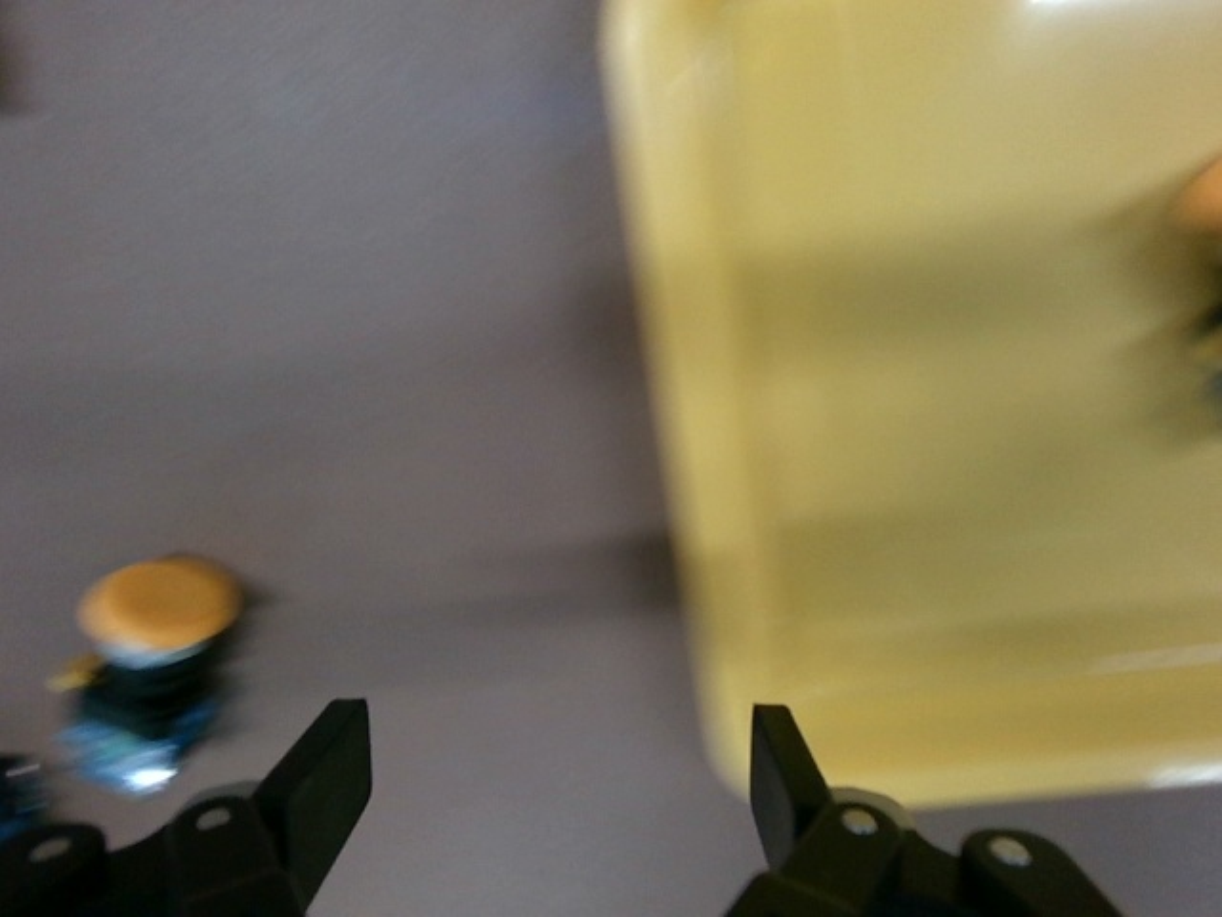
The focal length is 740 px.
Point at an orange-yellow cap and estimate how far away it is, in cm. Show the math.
Position in the image: (172, 602)
Opposite edges: (151, 562), (168, 648)
Apparent size = sqrt((168 - 151)^2 + (648 - 562)^2) = 88 px
True size ≈ 3.0 cm
Depth = focal length * true size / apparent size = 740 * 3.0 / 88 = 25.2 cm
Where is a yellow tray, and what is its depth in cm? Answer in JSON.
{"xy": [923, 291], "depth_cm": 21.0}
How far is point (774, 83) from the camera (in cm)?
19.3
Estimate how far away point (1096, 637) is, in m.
0.250
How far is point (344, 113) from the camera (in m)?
0.201
